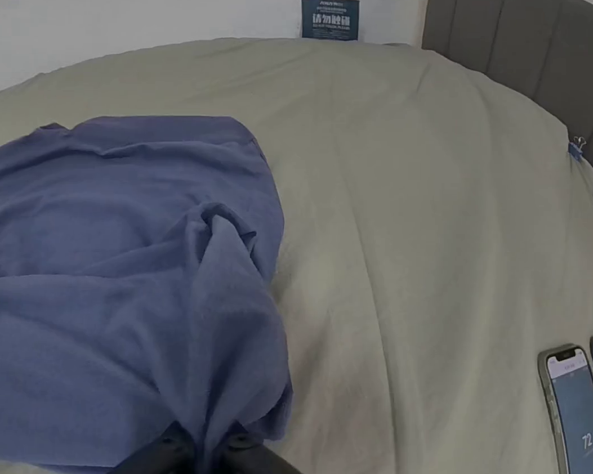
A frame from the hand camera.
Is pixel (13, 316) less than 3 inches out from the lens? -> No
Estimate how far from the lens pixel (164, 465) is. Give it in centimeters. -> Close to 6.4 centimeters.
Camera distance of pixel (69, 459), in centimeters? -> Estimated at 10.1 centimeters.
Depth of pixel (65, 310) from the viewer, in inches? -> It's roughly 5.7 inches from the lens.
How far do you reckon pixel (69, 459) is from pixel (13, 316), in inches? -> Around 3.9 inches.
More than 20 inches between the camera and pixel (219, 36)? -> Yes
